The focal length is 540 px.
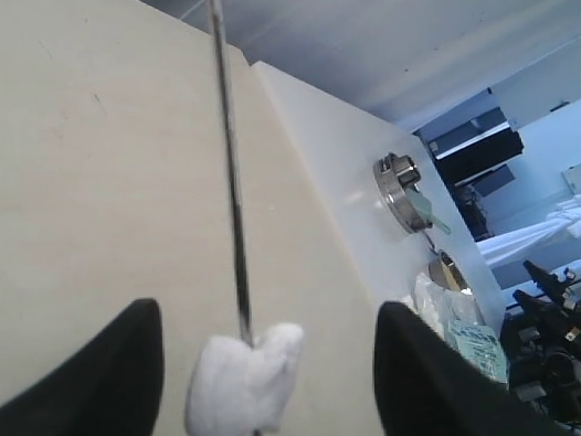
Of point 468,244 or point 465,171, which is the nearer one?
point 468,244

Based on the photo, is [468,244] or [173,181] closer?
[173,181]

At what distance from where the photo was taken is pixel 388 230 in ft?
3.827

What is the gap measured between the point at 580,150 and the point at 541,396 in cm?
454.5

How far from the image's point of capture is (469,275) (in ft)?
5.705

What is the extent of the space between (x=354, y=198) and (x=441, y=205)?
934 millimetres

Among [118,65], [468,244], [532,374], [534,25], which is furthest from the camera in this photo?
[468,244]

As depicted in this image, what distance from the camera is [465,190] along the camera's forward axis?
5.564 m

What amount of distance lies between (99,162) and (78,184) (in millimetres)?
42

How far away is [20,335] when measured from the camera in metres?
0.328

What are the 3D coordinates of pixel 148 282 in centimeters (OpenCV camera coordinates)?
(-11.8, 5.3, 45.0)

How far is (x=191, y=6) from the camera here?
36.38 inches

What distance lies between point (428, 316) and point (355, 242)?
0.200 meters

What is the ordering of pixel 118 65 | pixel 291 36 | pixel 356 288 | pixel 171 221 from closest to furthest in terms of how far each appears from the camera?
pixel 171 221
pixel 118 65
pixel 356 288
pixel 291 36

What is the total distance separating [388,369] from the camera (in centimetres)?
11.1

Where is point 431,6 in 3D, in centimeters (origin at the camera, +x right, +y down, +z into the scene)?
(34.5, -52.2, 134.0)

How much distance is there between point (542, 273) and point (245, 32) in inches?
52.40

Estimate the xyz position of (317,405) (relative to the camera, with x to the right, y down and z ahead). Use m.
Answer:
(0.028, 0.197, 0.589)

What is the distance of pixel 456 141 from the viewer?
529.2 centimetres

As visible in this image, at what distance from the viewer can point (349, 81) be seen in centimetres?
153.5

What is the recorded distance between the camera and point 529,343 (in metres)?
1.865

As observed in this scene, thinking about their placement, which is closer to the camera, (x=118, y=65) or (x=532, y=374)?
(x=118, y=65)

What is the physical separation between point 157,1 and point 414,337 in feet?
2.929
